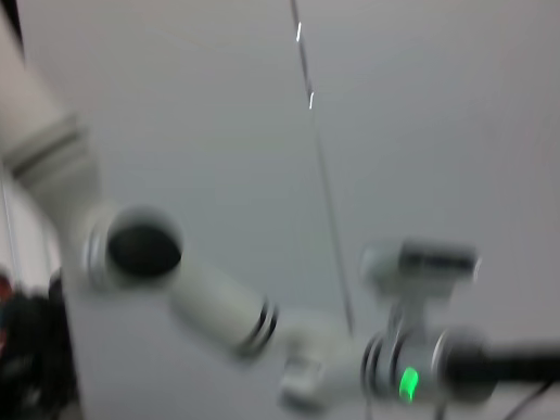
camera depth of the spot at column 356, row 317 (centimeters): 90.7
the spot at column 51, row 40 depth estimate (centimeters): 92.5
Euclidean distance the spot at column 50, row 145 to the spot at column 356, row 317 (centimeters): 48.9
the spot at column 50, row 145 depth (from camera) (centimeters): 58.7
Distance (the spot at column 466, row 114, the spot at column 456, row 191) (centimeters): 10.9
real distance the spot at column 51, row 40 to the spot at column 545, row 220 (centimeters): 72.9
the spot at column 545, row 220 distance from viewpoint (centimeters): 91.3
